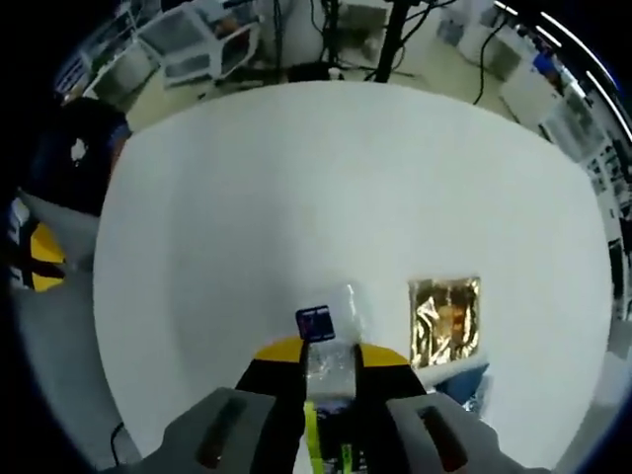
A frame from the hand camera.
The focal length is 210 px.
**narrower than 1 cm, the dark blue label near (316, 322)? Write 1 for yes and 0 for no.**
0

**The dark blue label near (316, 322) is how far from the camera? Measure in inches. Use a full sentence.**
Along the camera's viewing axis, the dark blue label near (316, 322) is 4.7 in out.

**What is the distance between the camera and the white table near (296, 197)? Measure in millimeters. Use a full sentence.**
The estimated depth of the white table near (296, 197) from the camera is 142 mm.

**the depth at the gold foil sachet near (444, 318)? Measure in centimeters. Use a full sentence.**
Along the camera's viewing axis, the gold foil sachet near (444, 318) is 12.7 cm out.

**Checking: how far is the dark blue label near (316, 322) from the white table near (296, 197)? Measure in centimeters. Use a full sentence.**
The distance of the dark blue label near (316, 322) from the white table near (296, 197) is about 8.4 cm.

